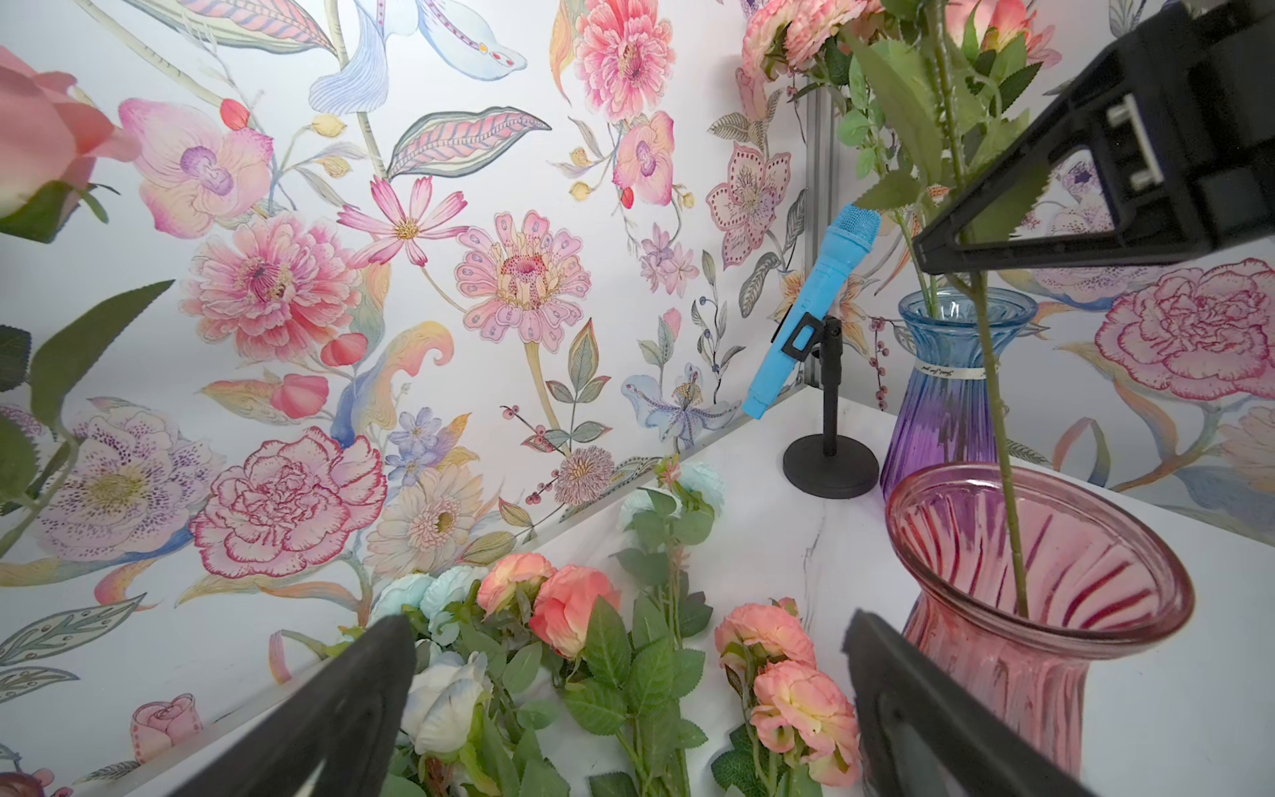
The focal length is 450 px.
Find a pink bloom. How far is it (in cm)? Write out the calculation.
Pixel: (285, 510)
Endpoints: (264, 443), (314, 565)
Size in the image = √((314 - 264)² + (565 - 443)²) = 132 px
True size ≈ 12.7 cm
Depth = focal length · true size / size in the image = 450 · 12.7 / 132 = 43.3 cm
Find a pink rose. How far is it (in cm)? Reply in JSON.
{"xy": [568, 596], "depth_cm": 36.6}
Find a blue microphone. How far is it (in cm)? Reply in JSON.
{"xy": [852, 234], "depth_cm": 44.5}
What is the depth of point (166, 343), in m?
0.346
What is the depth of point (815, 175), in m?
0.682
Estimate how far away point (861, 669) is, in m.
0.090
